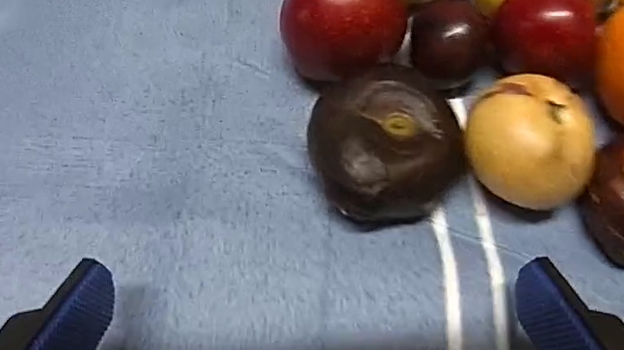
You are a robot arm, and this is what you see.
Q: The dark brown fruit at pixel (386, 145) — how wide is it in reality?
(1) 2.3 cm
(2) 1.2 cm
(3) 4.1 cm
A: 3
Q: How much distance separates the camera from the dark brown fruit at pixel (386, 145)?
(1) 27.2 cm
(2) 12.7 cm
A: 2
